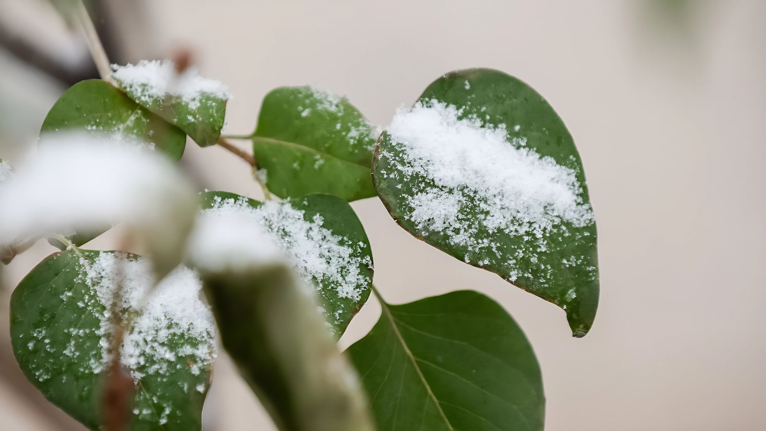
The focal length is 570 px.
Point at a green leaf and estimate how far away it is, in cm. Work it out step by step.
Pixel: (476, 209)
Edge pixels: (421, 96), (594, 317)
Apparent size = sqrt((594 - 421)**2 + (317 - 96)**2) = 281 px
Real size ~ 5.9 cm
Depth = focal length * real size / apparent size = 570 * 5.9 / 281 = 12.0 cm
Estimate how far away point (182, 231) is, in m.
0.102
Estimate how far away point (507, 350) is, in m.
0.152
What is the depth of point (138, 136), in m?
0.133
